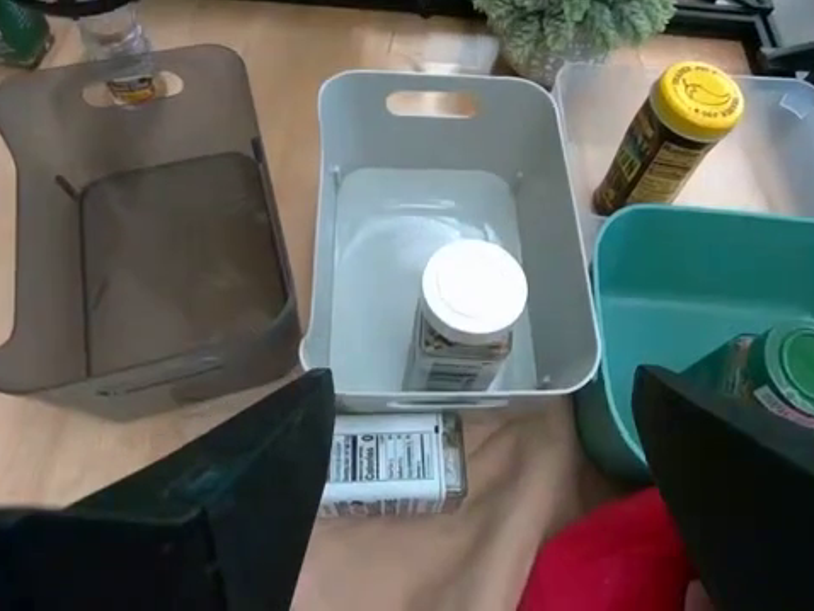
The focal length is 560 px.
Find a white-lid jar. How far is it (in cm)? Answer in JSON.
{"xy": [474, 317], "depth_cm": 22.8}
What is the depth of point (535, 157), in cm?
35.9
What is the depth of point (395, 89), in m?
0.333
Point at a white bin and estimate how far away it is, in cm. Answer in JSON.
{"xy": [339, 239], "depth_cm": 36.5}
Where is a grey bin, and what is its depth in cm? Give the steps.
Location: (38, 239)
Edge pixels: (95, 62), (148, 414)
Size in pixels = √((148 - 95)² + (414 - 62)²) = 356 px
True size ≈ 20.5 cm
Depth = focal length · true size / size in pixels = 560 · 20.5 / 356 = 32.2 cm
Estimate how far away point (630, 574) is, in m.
0.260
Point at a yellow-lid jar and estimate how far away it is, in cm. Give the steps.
Location: (666, 135)
Edge pixels: (606, 215), (722, 70)
Size in pixels = √((722 - 606)² + (215 - 70)²) = 186 px
True size ≈ 10.9 cm
Depth = focal length · true size / size in pixels = 560 · 10.9 / 186 = 32.8 cm
